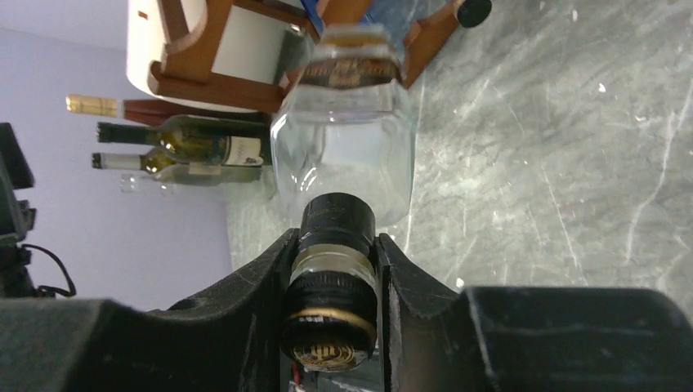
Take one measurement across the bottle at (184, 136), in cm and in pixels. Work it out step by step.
Actual size ≈ 7.4 cm
Edges: (182, 163), (186, 115)
Size in pixels = √((186 - 182)² + (163 - 115)²) = 48 px
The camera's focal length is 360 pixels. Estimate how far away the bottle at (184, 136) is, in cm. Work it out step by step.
Depth = focal length · actual size / size in pixels = 360 · 7.4 / 48 = 55.5 cm
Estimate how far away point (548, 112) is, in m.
0.302
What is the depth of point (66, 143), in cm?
77.4
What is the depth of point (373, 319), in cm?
11.0
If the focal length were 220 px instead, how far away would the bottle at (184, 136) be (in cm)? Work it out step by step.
Depth = focal length · actual size / size in pixels = 220 · 7.4 / 48 = 33.9 cm
